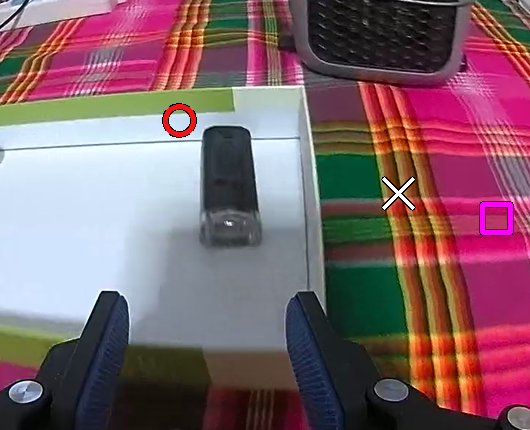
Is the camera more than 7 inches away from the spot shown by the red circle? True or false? true
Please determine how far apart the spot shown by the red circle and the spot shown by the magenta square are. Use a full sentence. distance from the spot shown by the red circle to the spot shown by the magenta square is roughly 6.9 inches
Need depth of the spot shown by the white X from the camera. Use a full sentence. The distance from the camera to the spot shown by the white X comes out to 8.9 inches.
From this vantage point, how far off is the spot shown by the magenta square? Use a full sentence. In camera coordinates, the spot shown by the magenta square has a depth of 8.2 inches.
